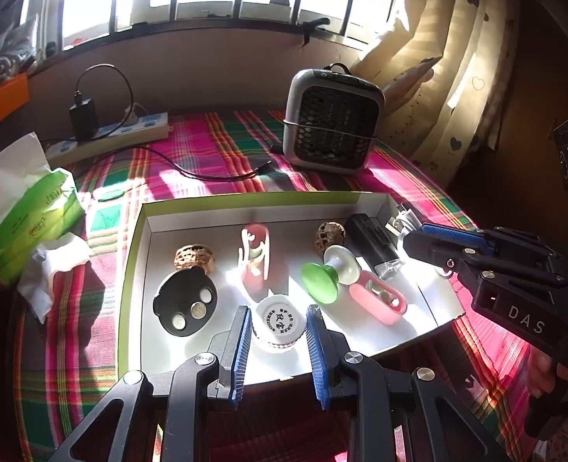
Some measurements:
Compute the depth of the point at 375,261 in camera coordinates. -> 19.6 cm
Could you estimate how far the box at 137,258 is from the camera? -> 15.1 cm
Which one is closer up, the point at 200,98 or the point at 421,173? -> the point at 421,173
